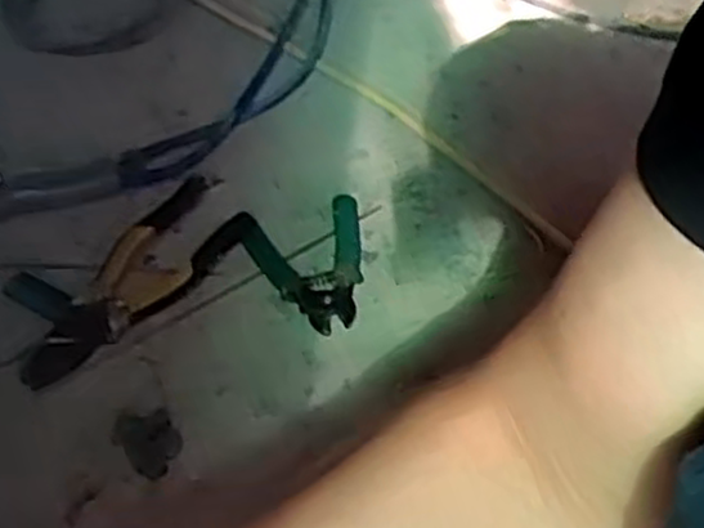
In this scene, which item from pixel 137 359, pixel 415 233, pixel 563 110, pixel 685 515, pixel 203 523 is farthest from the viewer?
pixel 563 110

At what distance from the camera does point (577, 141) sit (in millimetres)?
848

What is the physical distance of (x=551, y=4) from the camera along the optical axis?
968 millimetres

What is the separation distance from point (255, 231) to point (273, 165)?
0.240ft

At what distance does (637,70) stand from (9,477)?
0.640 m

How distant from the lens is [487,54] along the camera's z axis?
919 mm

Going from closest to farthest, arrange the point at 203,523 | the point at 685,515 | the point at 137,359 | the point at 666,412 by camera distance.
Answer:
the point at 685,515 < the point at 666,412 < the point at 203,523 < the point at 137,359

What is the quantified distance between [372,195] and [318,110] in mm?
97

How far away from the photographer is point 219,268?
734 millimetres

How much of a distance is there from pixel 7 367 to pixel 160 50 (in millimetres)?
374

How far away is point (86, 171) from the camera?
775mm

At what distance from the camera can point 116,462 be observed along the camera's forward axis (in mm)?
636

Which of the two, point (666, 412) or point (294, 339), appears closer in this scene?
point (666, 412)

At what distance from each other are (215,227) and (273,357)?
13.9cm

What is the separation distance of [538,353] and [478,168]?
0.538m

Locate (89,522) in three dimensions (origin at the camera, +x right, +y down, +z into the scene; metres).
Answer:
(-0.159, 0.157, 0.610)

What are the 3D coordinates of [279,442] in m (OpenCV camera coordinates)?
(-0.047, 0.116, 0.647)

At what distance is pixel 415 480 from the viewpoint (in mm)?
311

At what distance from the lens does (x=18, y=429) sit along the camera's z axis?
641 mm

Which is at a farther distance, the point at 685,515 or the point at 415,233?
the point at 415,233

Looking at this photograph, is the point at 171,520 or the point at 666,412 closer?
the point at 666,412

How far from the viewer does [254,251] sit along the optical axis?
743 mm

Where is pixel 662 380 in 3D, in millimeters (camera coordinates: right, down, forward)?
(83, 31, 262)
